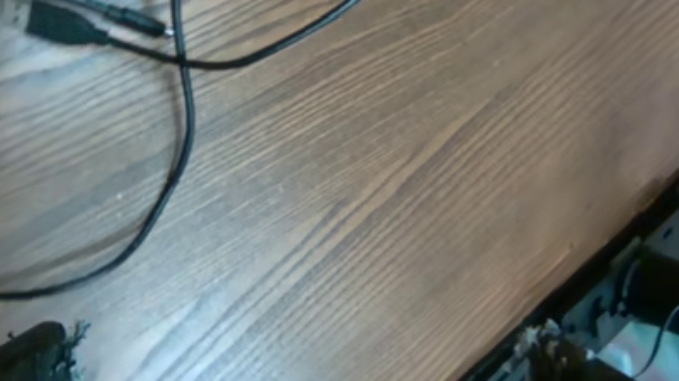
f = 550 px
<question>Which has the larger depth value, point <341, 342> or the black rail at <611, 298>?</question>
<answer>the black rail at <611, 298></answer>
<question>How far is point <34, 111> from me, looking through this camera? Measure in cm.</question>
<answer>26.3 cm</answer>
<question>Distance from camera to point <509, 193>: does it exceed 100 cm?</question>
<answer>no</answer>
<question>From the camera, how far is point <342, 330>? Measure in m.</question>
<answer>0.399 m</answer>
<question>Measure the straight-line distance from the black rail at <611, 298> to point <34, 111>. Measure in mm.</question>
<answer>496 mm</answer>
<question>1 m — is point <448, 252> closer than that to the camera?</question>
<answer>yes</answer>
